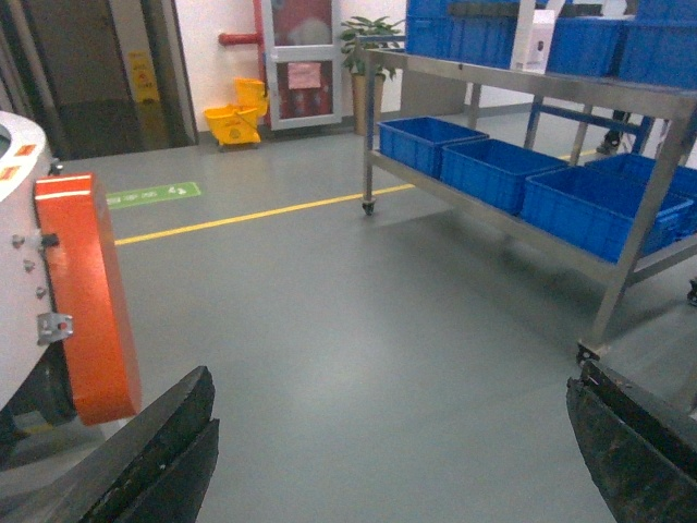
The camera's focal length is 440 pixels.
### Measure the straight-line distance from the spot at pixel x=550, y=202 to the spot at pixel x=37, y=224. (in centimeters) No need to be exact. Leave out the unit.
145

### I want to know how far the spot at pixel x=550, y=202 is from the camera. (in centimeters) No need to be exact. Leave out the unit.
153

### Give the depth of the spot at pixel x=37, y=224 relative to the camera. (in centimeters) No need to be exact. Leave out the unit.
73

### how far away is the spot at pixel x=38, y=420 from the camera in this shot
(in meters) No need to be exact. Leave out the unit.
0.74

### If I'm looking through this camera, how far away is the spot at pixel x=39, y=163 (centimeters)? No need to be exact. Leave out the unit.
81

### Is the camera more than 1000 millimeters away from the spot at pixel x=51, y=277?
no

